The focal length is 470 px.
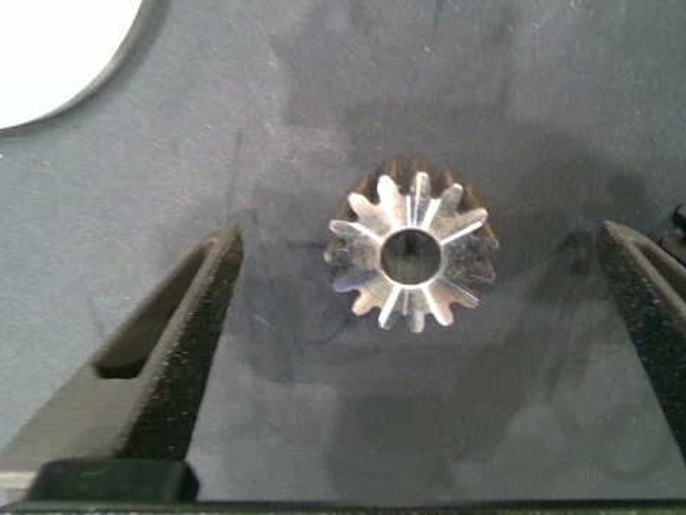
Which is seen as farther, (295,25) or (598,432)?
(598,432)

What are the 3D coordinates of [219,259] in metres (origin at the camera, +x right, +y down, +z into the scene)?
(-0.028, 0.000, 0.108)

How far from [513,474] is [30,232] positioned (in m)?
0.181

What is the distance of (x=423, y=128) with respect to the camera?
12.4 centimetres

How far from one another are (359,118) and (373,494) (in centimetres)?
13.6

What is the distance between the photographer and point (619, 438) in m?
0.151

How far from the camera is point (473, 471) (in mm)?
164

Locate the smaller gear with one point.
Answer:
[412,251]

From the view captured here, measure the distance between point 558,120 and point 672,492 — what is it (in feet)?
0.458

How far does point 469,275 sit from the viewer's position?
10.9cm

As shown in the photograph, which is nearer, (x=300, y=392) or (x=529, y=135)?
(x=529, y=135)

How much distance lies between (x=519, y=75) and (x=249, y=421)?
0.463 feet

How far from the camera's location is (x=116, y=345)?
0.277ft

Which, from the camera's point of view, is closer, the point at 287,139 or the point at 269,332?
the point at 287,139

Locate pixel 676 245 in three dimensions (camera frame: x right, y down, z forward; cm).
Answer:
(9.1, -0.3, 12.0)

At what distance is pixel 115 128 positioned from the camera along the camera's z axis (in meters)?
0.135

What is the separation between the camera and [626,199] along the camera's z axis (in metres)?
0.123

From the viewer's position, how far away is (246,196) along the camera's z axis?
5.41 inches
